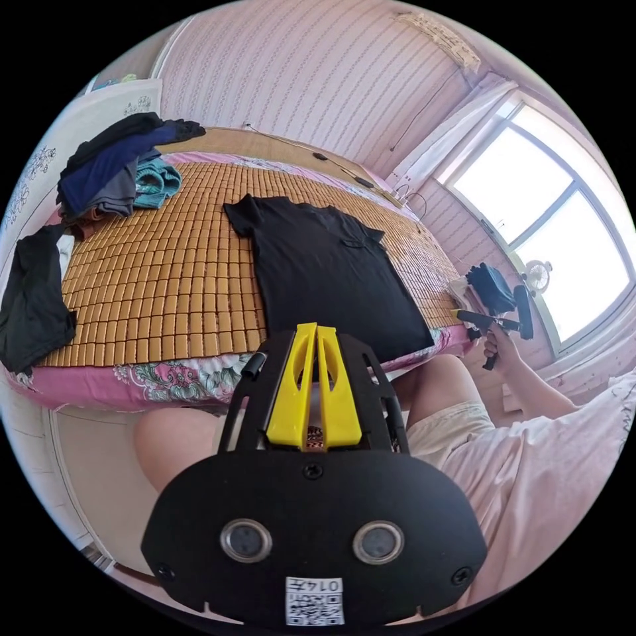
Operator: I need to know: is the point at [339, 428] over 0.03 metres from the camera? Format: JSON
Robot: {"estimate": true}
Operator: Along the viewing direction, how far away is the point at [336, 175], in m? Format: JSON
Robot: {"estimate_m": 0.913}
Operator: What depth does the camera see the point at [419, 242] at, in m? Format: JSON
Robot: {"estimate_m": 0.893}
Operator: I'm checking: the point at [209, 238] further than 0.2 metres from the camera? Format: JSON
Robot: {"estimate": true}
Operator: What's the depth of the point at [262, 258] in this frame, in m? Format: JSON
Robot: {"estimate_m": 0.366}
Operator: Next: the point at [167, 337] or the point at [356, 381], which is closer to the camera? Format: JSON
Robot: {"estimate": "point at [356, 381]"}
